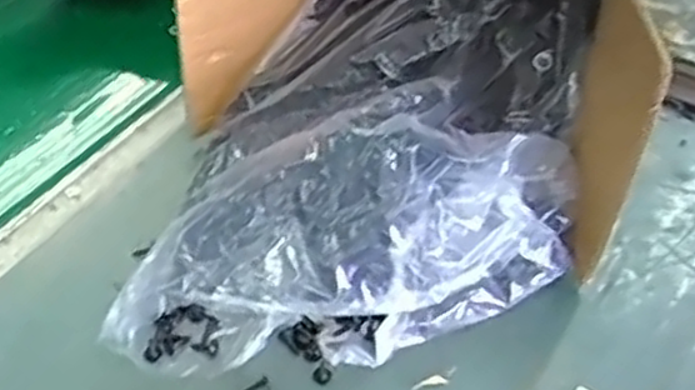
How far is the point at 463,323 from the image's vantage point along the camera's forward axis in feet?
2.195

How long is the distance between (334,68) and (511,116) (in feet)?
0.491

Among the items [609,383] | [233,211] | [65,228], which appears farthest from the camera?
[65,228]

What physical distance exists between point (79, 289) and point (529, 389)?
0.353 meters

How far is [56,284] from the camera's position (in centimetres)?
68.8

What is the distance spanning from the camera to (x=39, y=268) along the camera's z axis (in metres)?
0.700

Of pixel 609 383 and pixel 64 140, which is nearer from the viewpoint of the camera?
pixel 609 383

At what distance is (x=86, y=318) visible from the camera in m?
0.668

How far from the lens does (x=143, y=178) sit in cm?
75.9

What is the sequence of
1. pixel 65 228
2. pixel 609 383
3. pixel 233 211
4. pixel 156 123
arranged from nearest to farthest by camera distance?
pixel 233 211 < pixel 609 383 < pixel 65 228 < pixel 156 123

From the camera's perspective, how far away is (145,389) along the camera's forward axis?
62.4cm

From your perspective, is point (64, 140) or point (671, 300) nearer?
point (671, 300)

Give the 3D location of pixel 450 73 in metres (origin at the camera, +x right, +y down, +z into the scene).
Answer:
(0.077, -0.093, 0.658)

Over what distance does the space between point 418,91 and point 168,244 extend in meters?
0.215

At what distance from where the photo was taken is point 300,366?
643 mm

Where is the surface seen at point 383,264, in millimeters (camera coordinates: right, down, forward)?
(23, 45, 571)

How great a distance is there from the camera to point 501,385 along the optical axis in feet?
2.143

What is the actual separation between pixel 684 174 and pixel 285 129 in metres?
0.375

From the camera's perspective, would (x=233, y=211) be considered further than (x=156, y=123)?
No

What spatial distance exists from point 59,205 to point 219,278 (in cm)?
23.3

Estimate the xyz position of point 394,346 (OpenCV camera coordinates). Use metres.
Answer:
(0.034, 0.111, 0.651)

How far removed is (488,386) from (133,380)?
0.845 ft

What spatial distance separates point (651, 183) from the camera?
2.650ft
